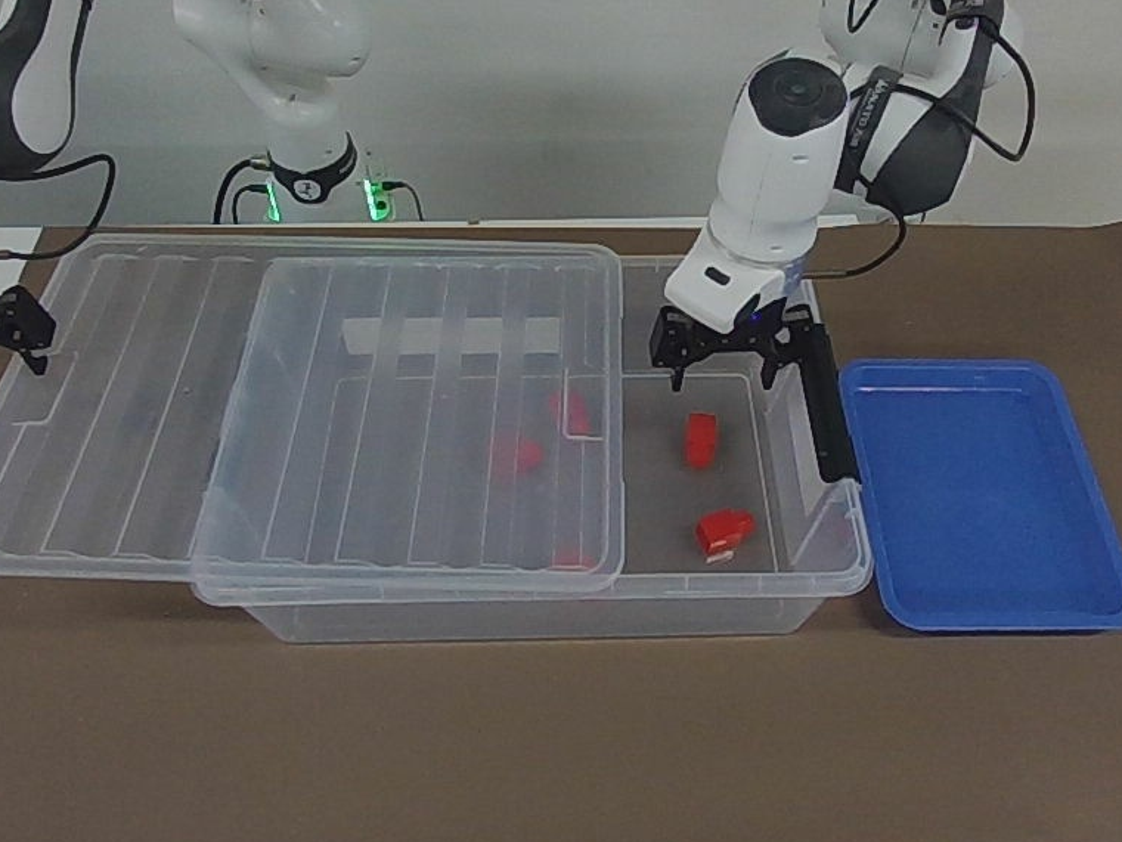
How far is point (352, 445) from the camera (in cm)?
82.2
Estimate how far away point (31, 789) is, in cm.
81.6
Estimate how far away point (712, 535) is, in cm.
94.7
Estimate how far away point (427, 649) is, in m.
0.900
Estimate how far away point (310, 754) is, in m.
0.839
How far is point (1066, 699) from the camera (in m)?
0.879
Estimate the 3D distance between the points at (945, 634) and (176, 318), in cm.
83.1
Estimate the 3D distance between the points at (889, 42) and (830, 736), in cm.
83.1
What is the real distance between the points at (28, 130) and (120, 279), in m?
0.274
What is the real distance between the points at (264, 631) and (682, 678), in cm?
41.6
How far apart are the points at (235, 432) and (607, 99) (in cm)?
122.8
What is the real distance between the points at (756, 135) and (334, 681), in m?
0.635
